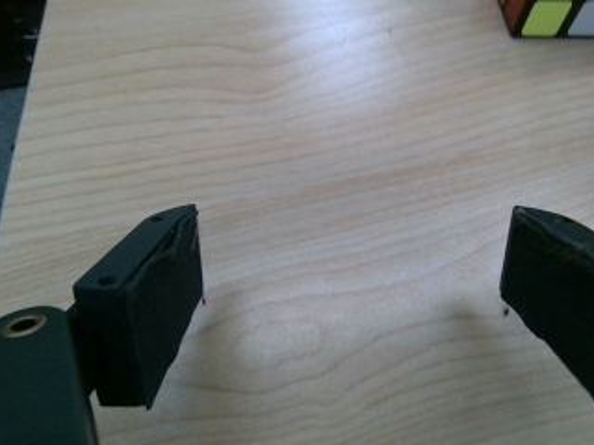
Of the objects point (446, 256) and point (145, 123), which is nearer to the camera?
point (446, 256)

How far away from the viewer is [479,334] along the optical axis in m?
0.104

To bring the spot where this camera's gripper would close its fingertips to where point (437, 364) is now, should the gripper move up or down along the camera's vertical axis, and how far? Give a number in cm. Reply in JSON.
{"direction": "down", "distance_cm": 3.4}

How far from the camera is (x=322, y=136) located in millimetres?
142

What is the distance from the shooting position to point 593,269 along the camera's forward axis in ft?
0.212

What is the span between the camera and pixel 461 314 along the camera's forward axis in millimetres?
107

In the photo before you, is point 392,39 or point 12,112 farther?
point 12,112

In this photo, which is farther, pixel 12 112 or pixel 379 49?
pixel 12 112

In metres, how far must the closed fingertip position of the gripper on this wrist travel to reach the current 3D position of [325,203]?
0.019

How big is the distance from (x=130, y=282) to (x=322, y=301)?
5.8cm

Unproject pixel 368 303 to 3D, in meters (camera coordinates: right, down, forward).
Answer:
(0.020, 0.022, 0.110)

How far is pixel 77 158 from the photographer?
0.142 m

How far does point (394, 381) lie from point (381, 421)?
0.033 ft

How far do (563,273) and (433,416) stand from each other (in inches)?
1.84

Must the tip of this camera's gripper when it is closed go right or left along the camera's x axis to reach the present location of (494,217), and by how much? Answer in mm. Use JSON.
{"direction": "right", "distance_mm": 47}

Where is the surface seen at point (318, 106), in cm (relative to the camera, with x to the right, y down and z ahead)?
(0.8, -4.3, 15.0)

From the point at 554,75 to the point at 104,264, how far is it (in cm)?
17.0

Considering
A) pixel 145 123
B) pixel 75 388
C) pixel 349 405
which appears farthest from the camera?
pixel 145 123

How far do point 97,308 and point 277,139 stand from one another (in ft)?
0.302

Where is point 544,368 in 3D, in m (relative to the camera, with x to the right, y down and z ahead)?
(0.063, 0.037, 0.099)

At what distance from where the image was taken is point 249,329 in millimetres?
109

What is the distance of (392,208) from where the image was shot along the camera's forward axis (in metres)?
0.125

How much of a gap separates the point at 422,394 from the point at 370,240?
0.145 ft

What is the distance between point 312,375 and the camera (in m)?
0.102

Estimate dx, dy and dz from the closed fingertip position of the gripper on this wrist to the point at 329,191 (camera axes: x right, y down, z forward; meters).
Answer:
(-0.003, -0.012, 0.019)

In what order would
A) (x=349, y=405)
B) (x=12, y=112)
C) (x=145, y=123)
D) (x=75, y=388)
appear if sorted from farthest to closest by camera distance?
(x=12, y=112)
(x=145, y=123)
(x=349, y=405)
(x=75, y=388)

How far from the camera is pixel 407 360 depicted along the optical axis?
4.02 inches
